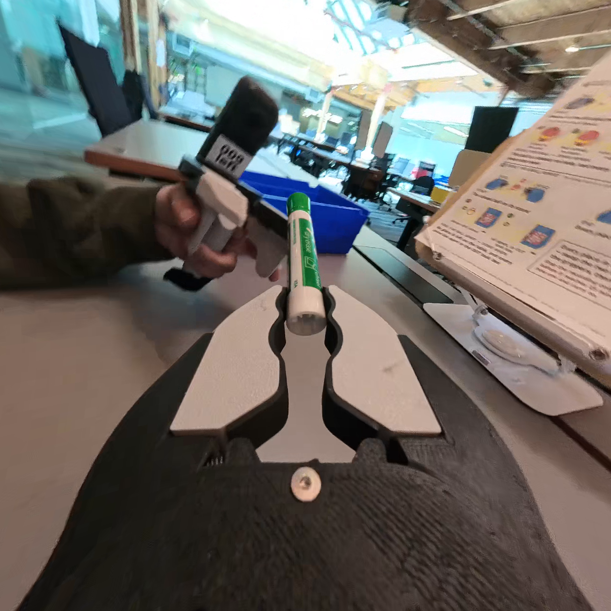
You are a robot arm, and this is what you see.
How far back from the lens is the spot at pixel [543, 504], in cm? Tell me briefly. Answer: The spot at pixel [543, 504] lies at roughly 20.9cm from the camera.
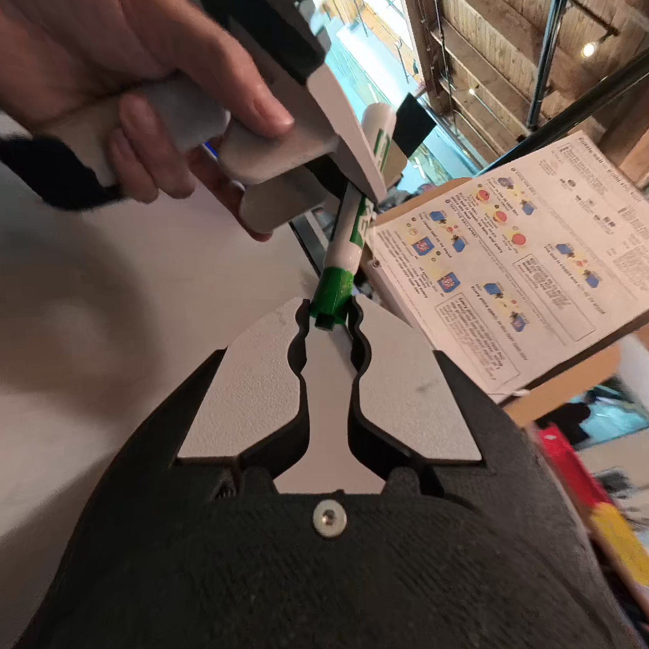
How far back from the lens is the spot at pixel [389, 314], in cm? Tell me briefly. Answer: The spot at pixel [389, 314] lies at roughly 11.2cm from the camera.
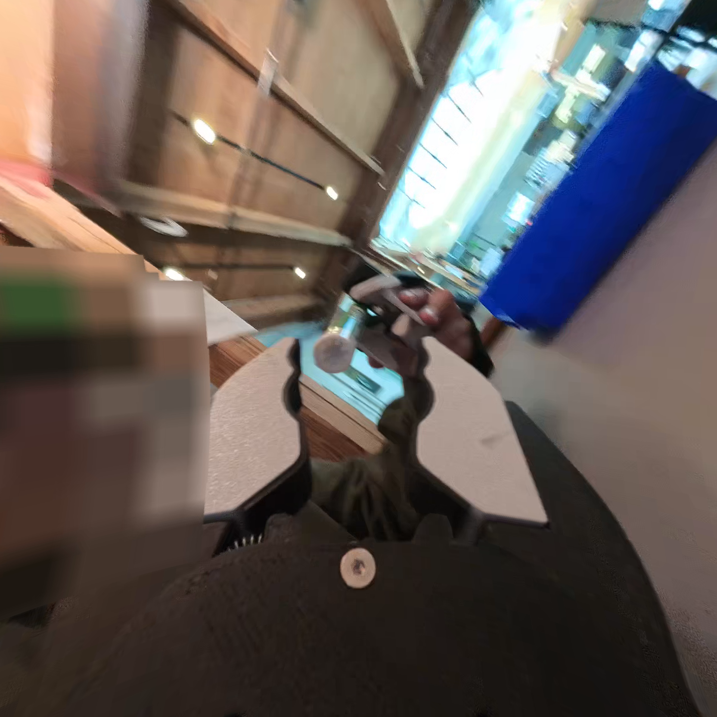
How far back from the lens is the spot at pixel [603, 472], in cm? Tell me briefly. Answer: The spot at pixel [603, 472] lies at roughly 16.9cm from the camera.
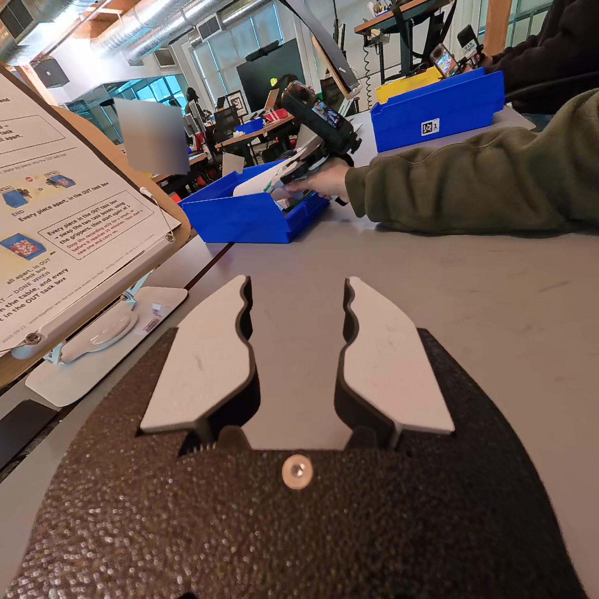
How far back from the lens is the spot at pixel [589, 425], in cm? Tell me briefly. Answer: The spot at pixel [589, 425] lies at roughly 15.5cm from the camera.
